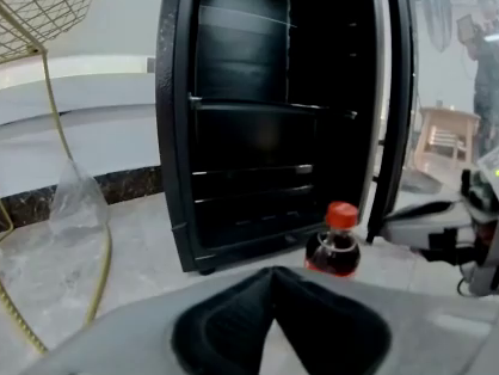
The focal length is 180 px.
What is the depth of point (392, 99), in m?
0.246
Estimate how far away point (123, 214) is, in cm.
42.7
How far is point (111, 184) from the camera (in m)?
0.461
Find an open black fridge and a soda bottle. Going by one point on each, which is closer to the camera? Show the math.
Open black fridge: pixel (270, 78), depth ≈ 51.4 cm
Soda bottle: pixel (333, 241), depth ≈ 16.3 cm
Compare the depths: 16.3 < 51.4
Closer to the camera: soda bottle
